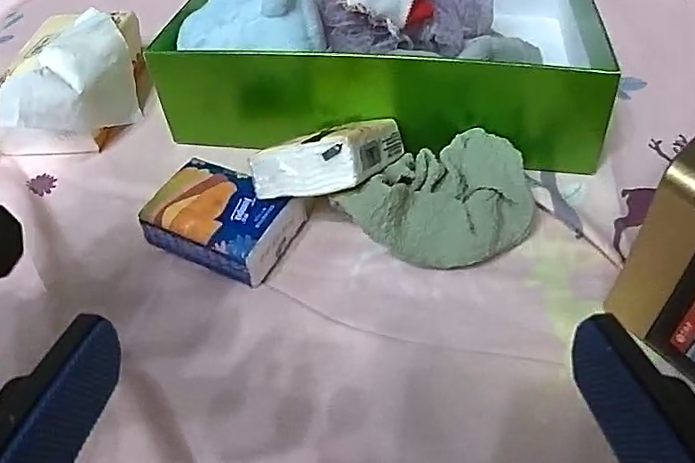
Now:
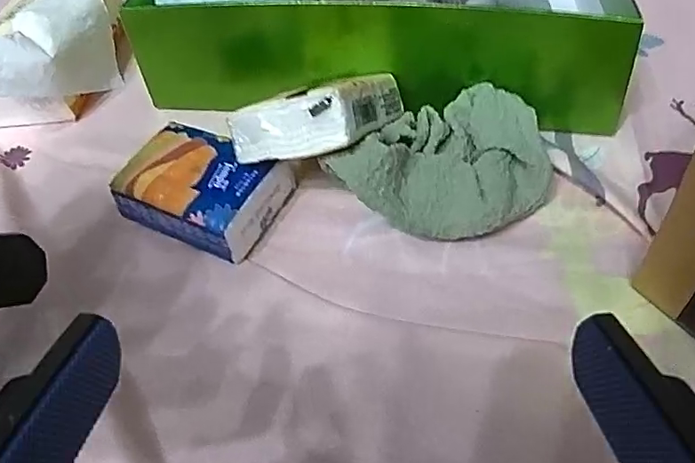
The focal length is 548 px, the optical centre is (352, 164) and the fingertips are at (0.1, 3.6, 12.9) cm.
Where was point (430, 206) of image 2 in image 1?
[427, 239]
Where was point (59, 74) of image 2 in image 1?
[87, 109]
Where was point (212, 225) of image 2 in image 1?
[235, 253]
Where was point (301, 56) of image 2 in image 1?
[312, 100]
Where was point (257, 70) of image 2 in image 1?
[271, 112]
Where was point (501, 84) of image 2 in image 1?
[492, 129]
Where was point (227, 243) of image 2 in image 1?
[247, 269]
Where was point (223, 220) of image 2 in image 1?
[244, 249]
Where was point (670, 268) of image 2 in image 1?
[636, 295]
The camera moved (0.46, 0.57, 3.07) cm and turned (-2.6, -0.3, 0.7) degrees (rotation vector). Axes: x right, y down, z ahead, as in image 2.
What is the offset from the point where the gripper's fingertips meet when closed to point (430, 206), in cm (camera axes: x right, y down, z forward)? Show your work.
Same point in image 1: (427, 239)
Lens distortion: small
Without the rotation = (427, 239) rotated by (2.6, 0.3, -0.7) degrees = (430, 213)
Shift in y = 213 − 206 = 7 px, too small to triangulate
Estimated depth ≈ 21.9 cm
Right of the camera = (x − centre x) × depth ÷ focal length = (430 − 352) × 21.9 ÷ 548 = 3.1 cm
Down from the camera = (y − centre y) × depth ÷ focal length = (206 − 164) × 21.9 ÷ 548 = 1.7 cm
Offset = (right, down, depth) − fingertips = (3.1, 1.7, 21.9) − (0.1, 3.6, 12.9) = (3.0, -1.9, 9.0) cm
Between the fingers? no
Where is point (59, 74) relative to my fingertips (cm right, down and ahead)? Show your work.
Same point in image 1: (87, 109)
Lens distortion: too large to triangulate
Estimated depth ≈ 29.3 cm
Right of the camera ≈ -17.7 cm
Down from the camera ≈ -5.4 cm
Offset = (right, down, depth) − fingertips = (-17.7, -5.4, 29.3) − (0.1, 3.6, 12.9) = (-17.8, -9.0, 16.4) cm
Between the fingers? no
